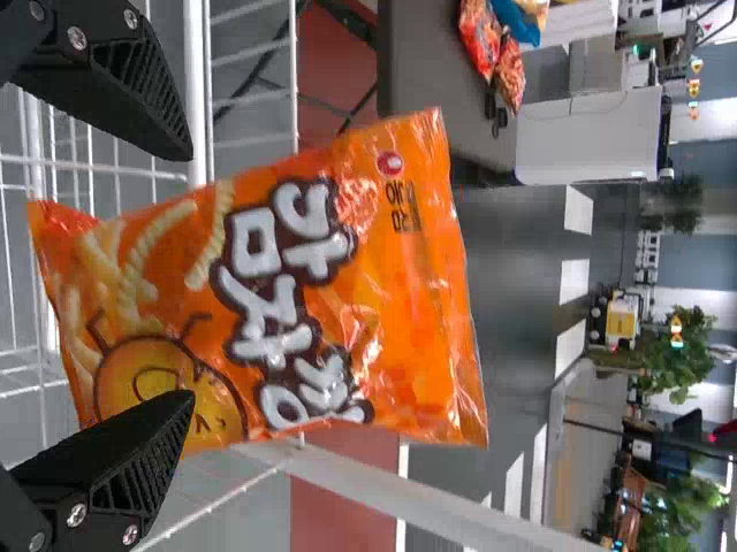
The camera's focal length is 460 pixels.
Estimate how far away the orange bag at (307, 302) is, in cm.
23.2
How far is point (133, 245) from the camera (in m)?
0.223
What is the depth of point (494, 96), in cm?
126.3
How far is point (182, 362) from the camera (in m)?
0.218
